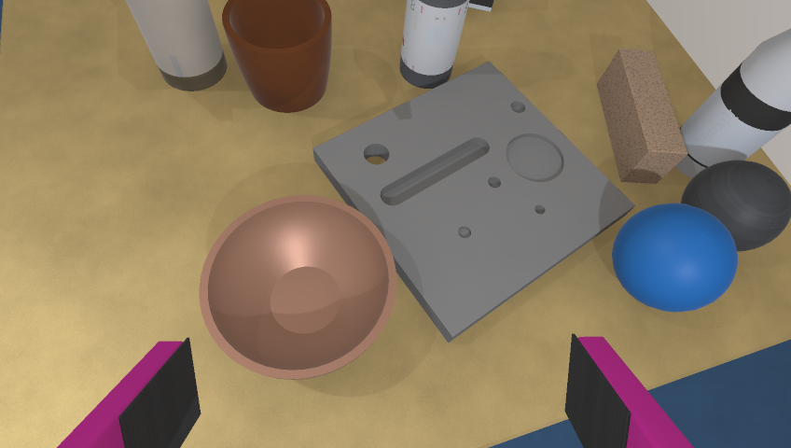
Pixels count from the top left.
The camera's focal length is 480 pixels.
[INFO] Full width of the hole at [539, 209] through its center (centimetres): 0.7cm
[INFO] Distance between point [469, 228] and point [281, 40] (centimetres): 21.1cm
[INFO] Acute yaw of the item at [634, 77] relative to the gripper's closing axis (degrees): 89 degrees
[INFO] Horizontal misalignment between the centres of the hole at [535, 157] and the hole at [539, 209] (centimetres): 4.3cm
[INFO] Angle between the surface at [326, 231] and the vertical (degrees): 40 degrees
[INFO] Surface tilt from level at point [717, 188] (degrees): 51 degrees
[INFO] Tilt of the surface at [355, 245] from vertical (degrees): 38 degrees
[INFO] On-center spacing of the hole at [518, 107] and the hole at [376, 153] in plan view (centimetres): 11.8cm
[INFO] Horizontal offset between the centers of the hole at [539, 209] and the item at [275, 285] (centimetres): 16.6cm
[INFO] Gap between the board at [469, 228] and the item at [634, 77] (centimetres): 1.9cm
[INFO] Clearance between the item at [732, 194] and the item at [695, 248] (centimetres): 0.6cm
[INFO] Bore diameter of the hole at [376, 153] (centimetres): 1.8cm
